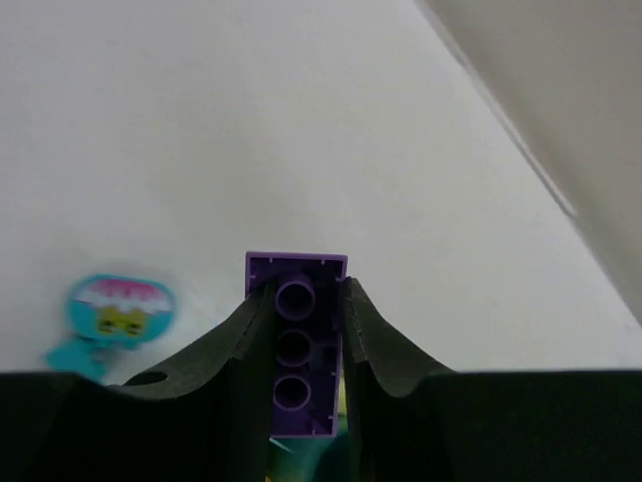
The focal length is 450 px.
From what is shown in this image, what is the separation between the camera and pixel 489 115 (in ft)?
1.683

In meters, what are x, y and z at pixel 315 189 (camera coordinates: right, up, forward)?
(-0.005, 0.044, 0.390)

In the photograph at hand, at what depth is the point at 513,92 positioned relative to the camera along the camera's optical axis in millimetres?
521

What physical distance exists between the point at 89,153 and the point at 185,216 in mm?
79

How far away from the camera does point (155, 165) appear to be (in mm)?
337

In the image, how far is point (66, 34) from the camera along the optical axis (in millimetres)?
333

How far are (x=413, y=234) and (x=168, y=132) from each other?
0.231m

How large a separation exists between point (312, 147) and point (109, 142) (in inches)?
6.47

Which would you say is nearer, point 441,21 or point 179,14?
point 179,14

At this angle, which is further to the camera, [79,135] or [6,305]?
[79,135]

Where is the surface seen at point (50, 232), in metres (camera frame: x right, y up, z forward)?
(-0.178, 0.005, 0.298)

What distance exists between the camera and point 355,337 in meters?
0.097

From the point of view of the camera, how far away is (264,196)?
369 millimetres

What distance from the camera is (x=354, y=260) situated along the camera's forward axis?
390mm

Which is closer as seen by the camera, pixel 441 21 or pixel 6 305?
pixel 6 305

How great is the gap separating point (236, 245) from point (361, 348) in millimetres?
270

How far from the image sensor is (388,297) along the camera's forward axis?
39.5 centimetres

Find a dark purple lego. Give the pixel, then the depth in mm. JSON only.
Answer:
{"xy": [293, 345], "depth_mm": 146}
